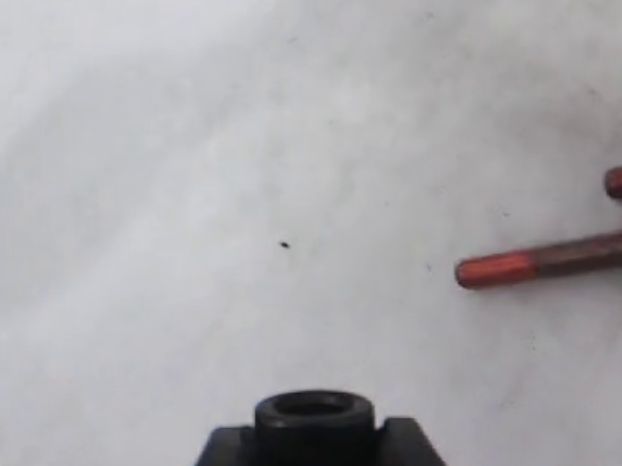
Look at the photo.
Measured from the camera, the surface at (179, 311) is 32.8 centimeters away.
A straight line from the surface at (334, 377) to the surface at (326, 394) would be 15.9 centimeters long.
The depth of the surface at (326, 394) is 11.6 centimeters.
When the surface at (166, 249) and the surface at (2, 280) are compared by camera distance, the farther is the surface at (2, 280).
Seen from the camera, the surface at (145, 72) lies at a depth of 39.7 centimeters.
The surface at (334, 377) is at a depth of 27.3 centimeters.
